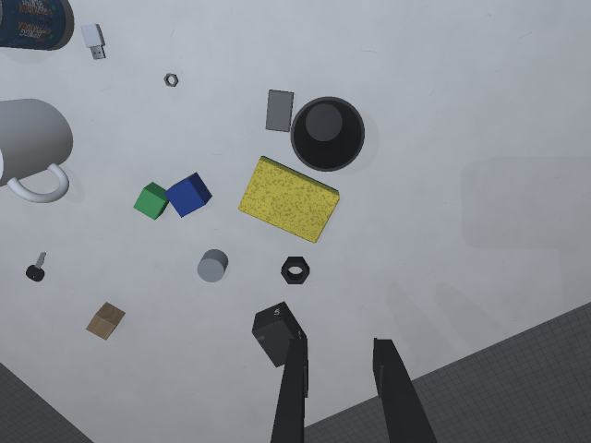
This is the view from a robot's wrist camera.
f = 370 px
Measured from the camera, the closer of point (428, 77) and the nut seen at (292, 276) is point (428, 77).
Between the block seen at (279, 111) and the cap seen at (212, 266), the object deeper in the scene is the cap.
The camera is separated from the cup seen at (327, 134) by 425 millimetres.
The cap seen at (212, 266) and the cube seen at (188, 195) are 98 millimetres apart.
